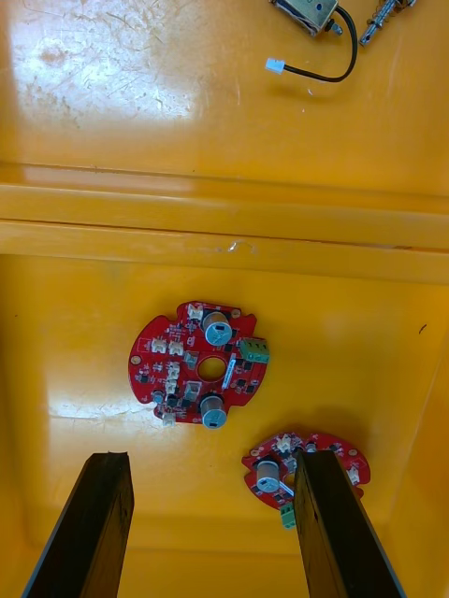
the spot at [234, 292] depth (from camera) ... 23 centimetres
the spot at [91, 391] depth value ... 26 centimetres
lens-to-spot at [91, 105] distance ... 20 centimetres
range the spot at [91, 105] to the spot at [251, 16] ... 10 centimetres
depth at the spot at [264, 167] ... 21 centimetres
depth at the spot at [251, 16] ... 19 centimetres
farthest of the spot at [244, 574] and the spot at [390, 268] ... the spot at [244, 574]
